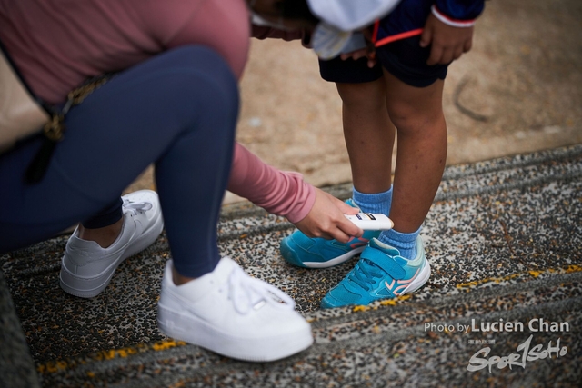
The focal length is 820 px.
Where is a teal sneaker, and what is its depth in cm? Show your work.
Position in the image: (379, 276)
Edges: (321, 301), (426, 258)
Size in pixels = √((426 − 321)² + (301 − 258)²) = 113 px
True size ≈ 19.8 cm
Depth = focal length × true size / size in pixels = 820 × 19.8 / 113 = 143.7 cm
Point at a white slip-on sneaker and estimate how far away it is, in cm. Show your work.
Position in the image: (232, 315)
Edges: (161, 295), (312, 335)
Size in pixels = √((312 − 161)² + (335 − 295)²) = 156 px
True size ≈ 23.1 cm
Depth = focal length × true size / size in pixels = 820 × 23.1 / 156 = 121.4 cm
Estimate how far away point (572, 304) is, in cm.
131.0
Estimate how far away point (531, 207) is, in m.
1.672
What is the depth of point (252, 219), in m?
1.692
